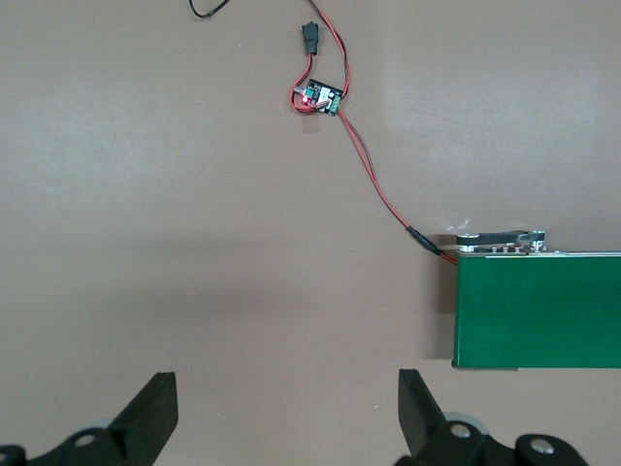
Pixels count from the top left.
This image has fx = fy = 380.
For pointing at the small circuit board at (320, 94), the required shift in the wrist image is up.
The small circuit board sits 20 in from the camera.
Horizontally, the small circuit board is offset from the gripper to the right.
